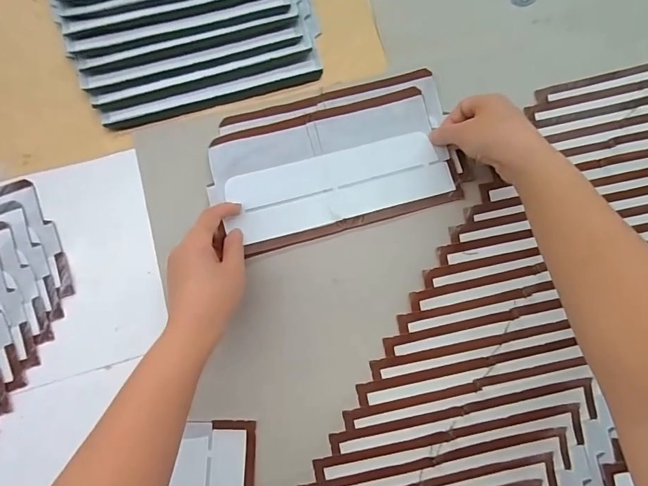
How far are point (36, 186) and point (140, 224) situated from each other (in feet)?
0.364

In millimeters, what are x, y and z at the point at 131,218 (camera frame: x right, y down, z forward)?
(-192, -25, 414)

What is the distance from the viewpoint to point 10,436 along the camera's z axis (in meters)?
0.387

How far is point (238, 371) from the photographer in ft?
1.320

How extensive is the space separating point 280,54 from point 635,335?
39.1cm

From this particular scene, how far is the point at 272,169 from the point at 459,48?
9.71 inches

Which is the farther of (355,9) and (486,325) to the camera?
(355,9)

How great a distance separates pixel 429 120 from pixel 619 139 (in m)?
0.195

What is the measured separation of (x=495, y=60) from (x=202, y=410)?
0.468m

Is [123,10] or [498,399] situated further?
[123,10]

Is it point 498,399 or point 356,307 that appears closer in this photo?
point 498,399

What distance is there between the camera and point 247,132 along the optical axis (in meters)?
0.427

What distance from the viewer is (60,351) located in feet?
1.301

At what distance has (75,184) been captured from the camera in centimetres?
41.6

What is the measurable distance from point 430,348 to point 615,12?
1.384 feet

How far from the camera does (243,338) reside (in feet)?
1.338

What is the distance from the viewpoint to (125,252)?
0.408 m

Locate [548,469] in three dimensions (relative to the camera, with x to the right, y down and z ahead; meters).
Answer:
(0.204, 0.205, 0.377)

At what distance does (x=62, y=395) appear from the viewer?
1.285ft

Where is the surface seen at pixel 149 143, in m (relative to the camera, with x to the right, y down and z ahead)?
(-0.177, -0.101, 0.423)

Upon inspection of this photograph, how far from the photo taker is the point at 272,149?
0.424m
